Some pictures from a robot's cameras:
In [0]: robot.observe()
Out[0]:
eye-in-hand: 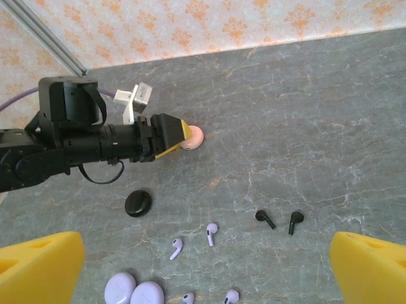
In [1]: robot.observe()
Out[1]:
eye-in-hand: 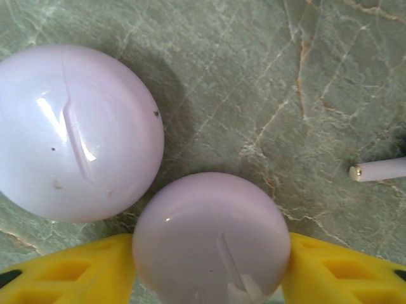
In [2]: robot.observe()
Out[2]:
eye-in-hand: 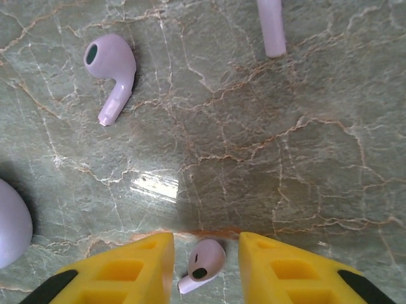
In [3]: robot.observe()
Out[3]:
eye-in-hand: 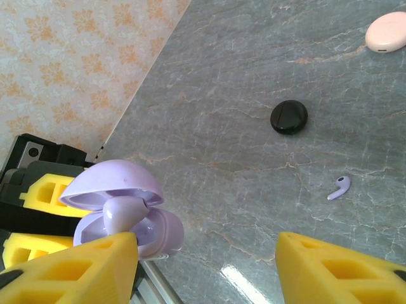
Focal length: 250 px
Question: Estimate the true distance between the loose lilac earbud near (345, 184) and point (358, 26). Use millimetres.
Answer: 223 millimeters

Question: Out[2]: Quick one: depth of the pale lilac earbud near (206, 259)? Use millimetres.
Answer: 88 millimeters

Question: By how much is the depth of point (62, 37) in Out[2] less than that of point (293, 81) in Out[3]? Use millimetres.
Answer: 271 millimeters

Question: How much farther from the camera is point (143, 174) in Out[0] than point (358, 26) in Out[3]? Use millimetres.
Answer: 149 millimeters

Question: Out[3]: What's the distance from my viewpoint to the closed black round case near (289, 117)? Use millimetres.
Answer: 328 millimeters

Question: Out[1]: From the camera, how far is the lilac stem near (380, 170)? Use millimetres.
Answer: 80 millimeters

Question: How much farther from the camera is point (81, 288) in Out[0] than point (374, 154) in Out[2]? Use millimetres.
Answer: 326 millimeters

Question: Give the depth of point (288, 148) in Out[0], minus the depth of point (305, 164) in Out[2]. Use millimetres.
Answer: 318 millimeters

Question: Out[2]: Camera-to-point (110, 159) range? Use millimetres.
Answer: 104 millimeters

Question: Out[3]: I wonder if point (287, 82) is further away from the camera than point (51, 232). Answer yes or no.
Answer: yes

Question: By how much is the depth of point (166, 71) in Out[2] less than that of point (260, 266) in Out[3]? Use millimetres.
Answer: 215 millimeters

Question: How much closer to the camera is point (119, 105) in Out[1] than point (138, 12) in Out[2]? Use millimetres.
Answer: 23 millimeters

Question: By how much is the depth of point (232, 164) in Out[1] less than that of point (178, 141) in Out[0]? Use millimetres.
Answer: 314 millimeters

